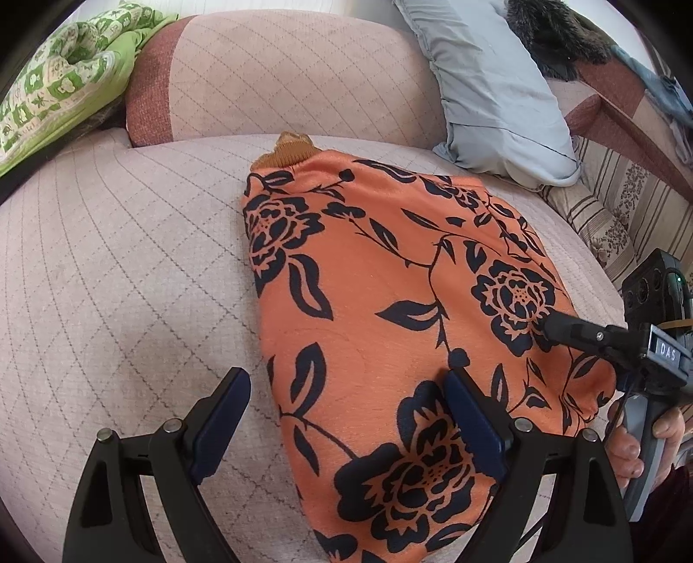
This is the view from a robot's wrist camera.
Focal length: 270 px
the point at column 559, row 204 to the point at column 468, row 333 depth separation - 29 cm.
camera-to-point at column 168, row 346 distance - 13 cm.
d(the point at column 468, row 333, the point at column 349, row 398) - 6 cm.
less depth (the point at column 349, row 398 vs the point at column 440, row 241) - The point at column 349, row 398.
